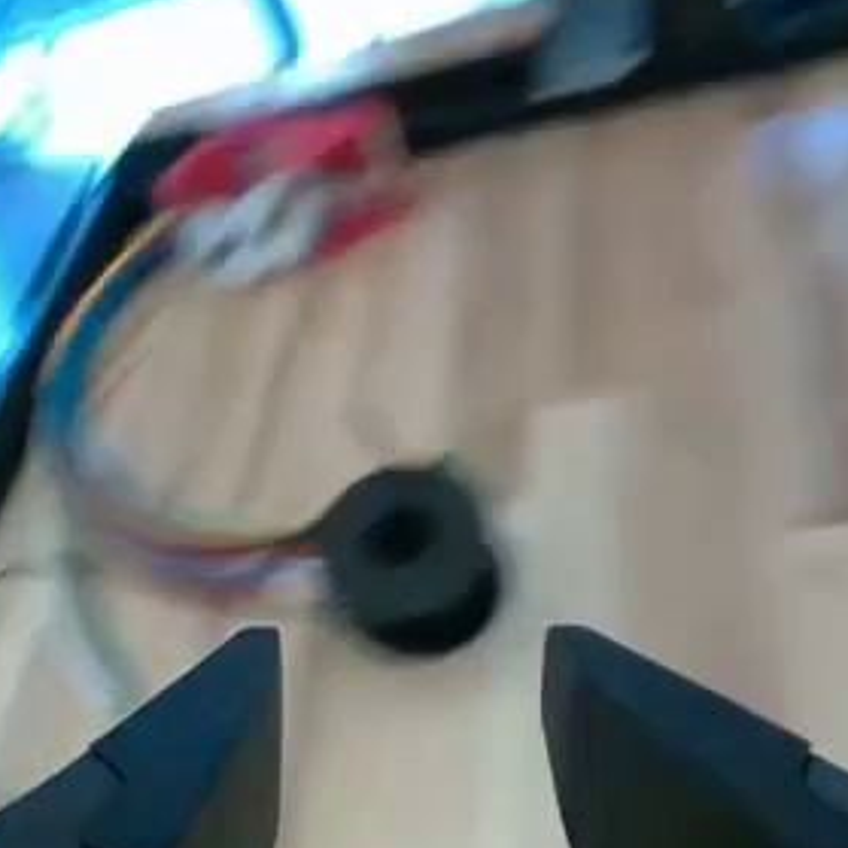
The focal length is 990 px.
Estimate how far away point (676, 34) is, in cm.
52.3
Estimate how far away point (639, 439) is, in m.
0.39
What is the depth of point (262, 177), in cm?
53.0
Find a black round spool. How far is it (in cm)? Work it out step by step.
Pixel: (402, 533)
Edge pixels: (387, 468), (431, 651)
Size in pixels = √((431 - 387)² + (651 - 468)²) = 188 px
Actual size ≈ 7.1 cm
Distance from the camera = focal length × actual size / size in pixels = 990 × 7.1 / 188 = 37.4 cm
